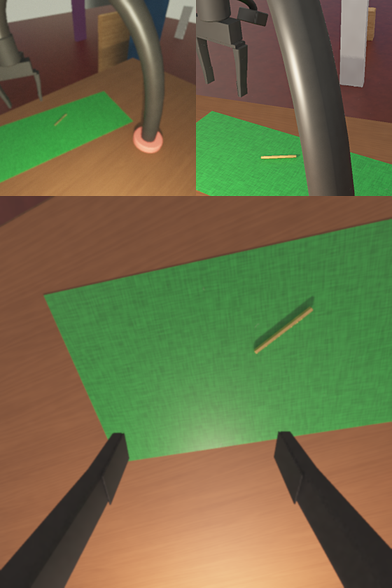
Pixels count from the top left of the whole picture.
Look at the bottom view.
- L/R of the driver bit w.r.t. gripper: right
- the driver bit distance from viewpoint: 22 cm
- the driver bit vert. offset from the tool axis, wrist cam: up by 3 cm
